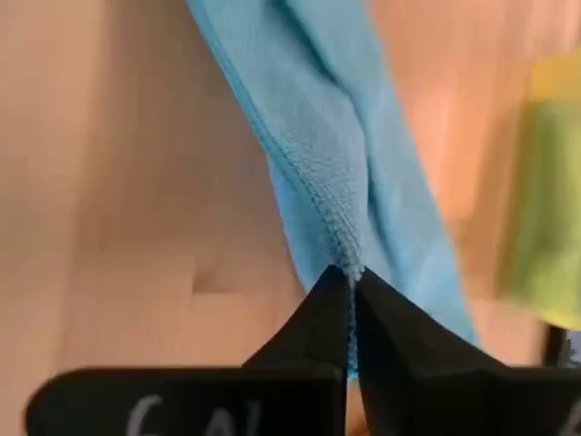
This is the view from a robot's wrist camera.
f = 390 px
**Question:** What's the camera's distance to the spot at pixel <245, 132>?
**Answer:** 18.4 cm

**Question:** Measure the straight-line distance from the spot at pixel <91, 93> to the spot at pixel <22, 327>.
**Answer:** 8.4 cm

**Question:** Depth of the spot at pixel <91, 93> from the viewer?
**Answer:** 14.5 cm

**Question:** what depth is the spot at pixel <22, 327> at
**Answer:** 14.0 cm

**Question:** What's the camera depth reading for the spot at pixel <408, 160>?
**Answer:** 23.3 cm

